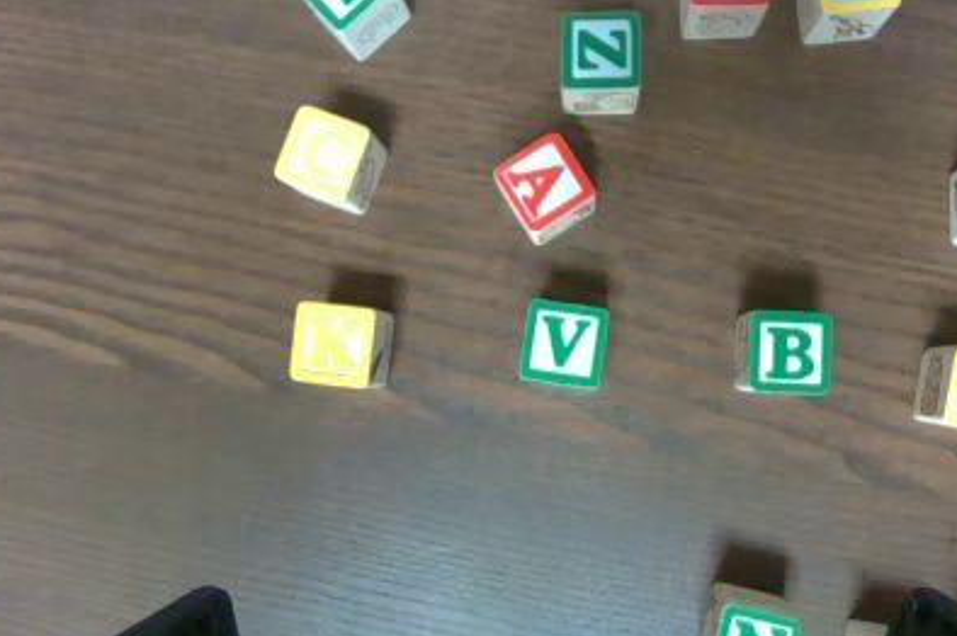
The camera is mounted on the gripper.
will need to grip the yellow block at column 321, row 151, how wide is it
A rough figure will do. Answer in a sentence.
I'd put it at 0.03m.
